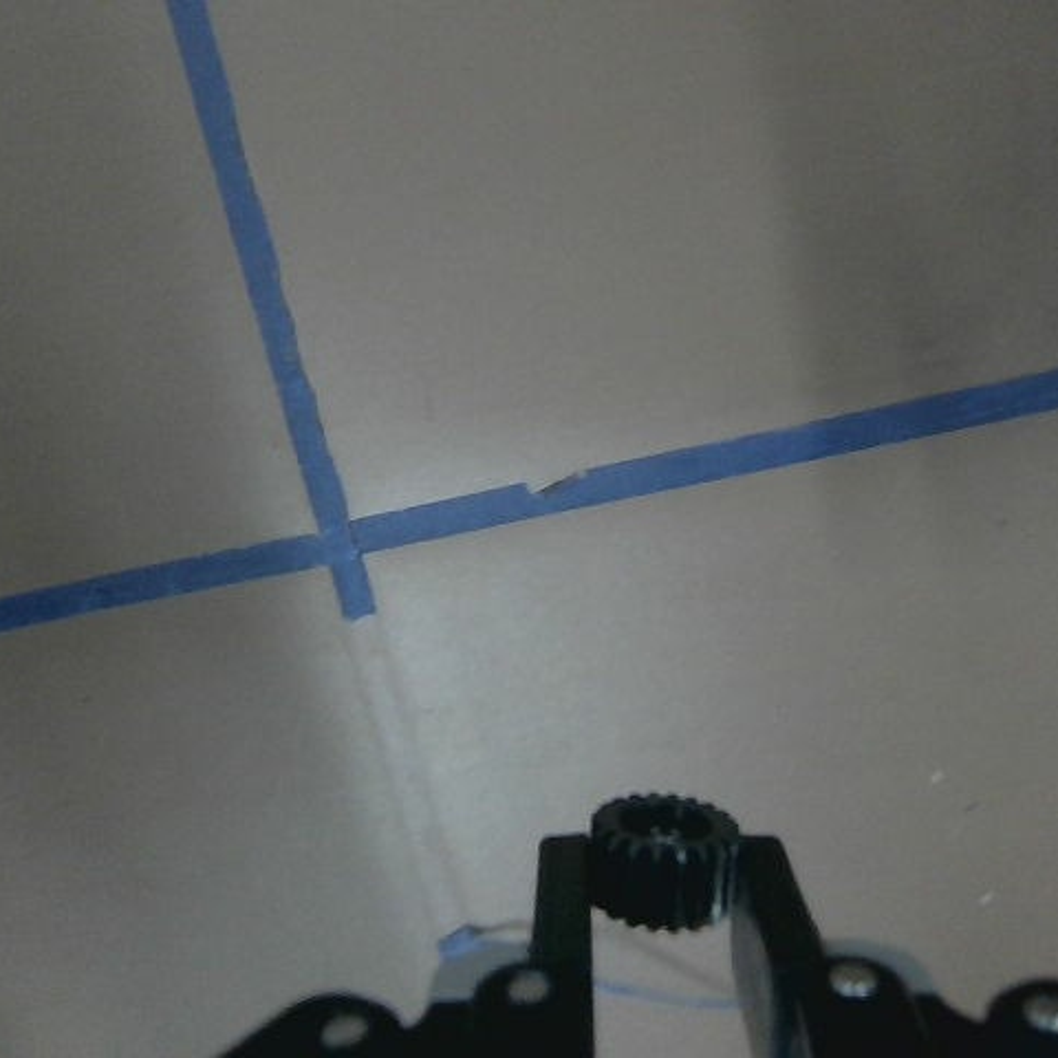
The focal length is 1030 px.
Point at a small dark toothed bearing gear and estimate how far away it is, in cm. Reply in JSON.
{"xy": [660, 847], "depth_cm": 14.3}
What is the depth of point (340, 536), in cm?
28.1
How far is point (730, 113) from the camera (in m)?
0.248
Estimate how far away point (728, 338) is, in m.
0.260
